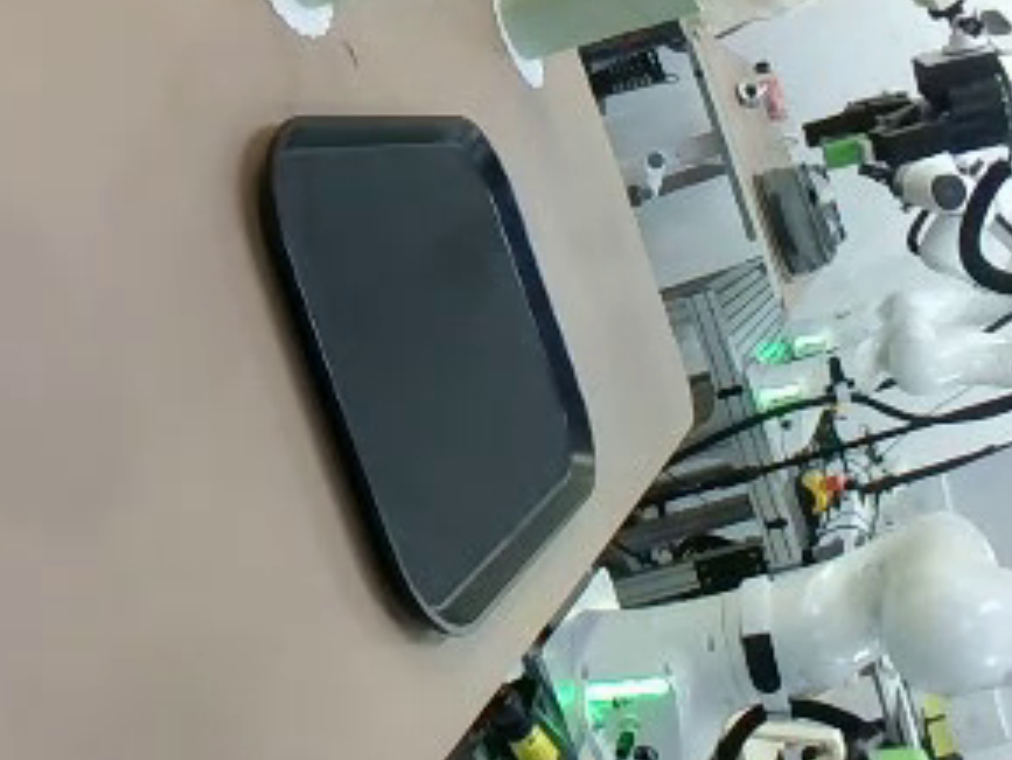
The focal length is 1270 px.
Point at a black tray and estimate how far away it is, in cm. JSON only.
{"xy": [393, 222], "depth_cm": 74.1}
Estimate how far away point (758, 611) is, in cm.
102.4
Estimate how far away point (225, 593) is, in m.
0.454
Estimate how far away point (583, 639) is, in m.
1.057
